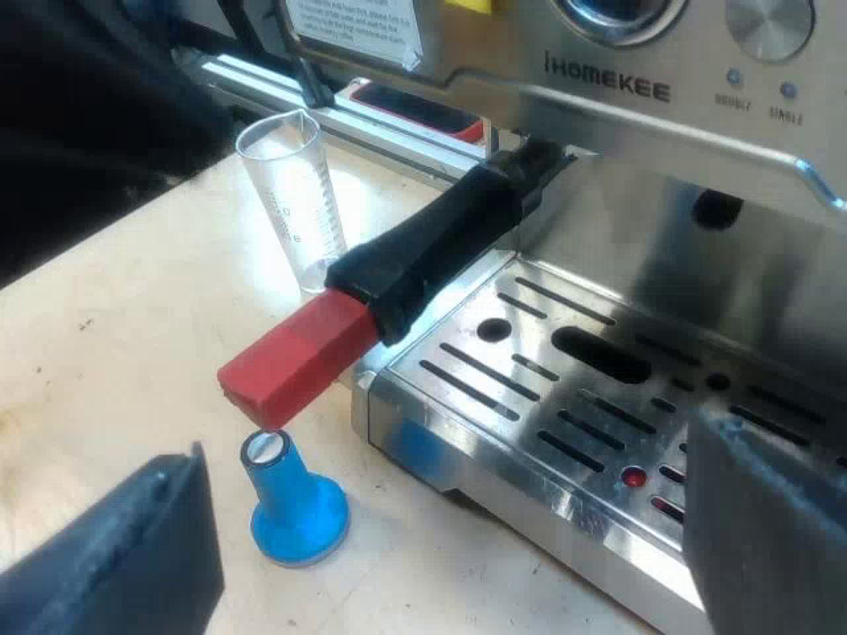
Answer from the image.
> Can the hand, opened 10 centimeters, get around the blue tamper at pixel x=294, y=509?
Yep.
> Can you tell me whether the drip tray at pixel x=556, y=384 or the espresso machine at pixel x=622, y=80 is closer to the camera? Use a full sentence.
In this photo, of the drip tray at pixel x=556, y=384 and the espresso machine at pixel x=622, y=80, the one closer to the camera is the espresso machine.
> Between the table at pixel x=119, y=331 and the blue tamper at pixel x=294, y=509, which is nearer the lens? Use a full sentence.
Checking the blue tamper at pixel x=294, y=509 against the table at pixel x=119, y=331, the one with less depth is the blue tamper.
